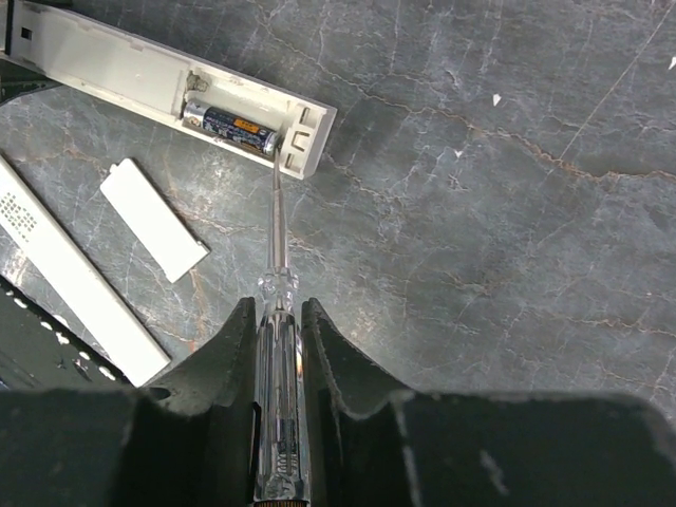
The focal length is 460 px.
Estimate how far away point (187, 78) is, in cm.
18.5
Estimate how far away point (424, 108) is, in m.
0.184
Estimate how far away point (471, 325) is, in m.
0.198
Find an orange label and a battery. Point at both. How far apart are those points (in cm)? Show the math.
Orange label: pixel (251, 127), depth ≈ 18.3 cm
Battery: pixel (213, 120), depth ≈ 18.6 cm
Gap across the image ≈ 1.6 cm
Depth gap = 18.6 - 18.3 = 0.3 cm
Straight-line distance = √(gap across the image² + depth gap²) = √(1.6² + 0.3²) = 1.6 cm
